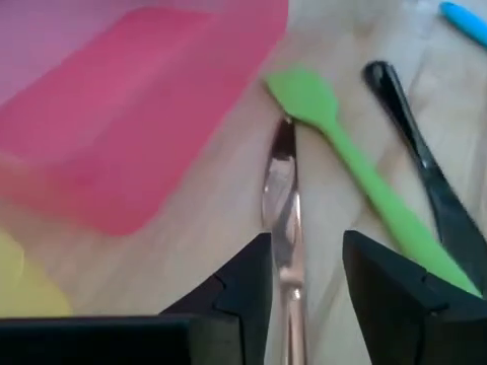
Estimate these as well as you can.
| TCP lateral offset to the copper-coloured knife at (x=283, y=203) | 0.6 cm to the left |
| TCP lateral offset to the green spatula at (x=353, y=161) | 3.4 cm to the right |
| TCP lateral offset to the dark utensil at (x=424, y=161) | 7.3 cm to the right |
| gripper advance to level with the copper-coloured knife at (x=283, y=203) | 6.2 cm |
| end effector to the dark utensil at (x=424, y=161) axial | 8.0 cm |
